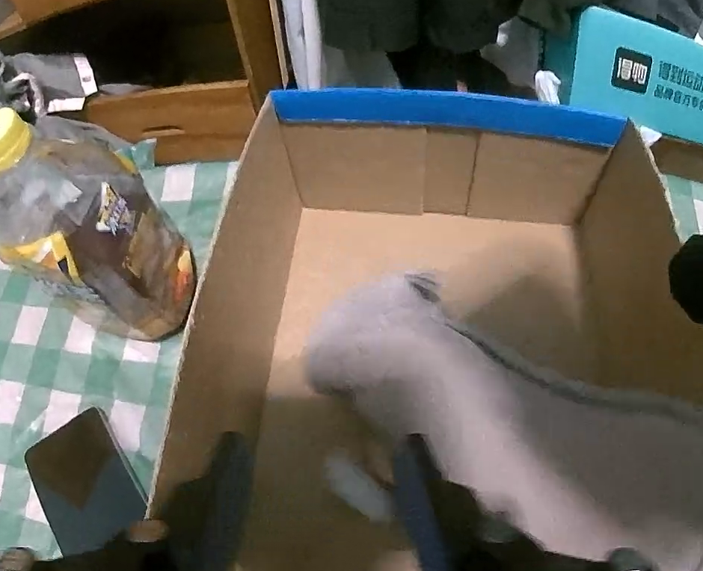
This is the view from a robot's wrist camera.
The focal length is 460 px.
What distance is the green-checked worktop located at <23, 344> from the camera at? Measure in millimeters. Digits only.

306

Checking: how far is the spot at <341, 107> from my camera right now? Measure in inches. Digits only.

10.2

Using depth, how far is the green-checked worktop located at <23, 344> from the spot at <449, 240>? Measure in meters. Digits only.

0.349

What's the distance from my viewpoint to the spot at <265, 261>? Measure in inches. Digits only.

10.6

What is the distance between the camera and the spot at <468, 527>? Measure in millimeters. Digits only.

76

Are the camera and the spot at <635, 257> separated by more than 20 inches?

No

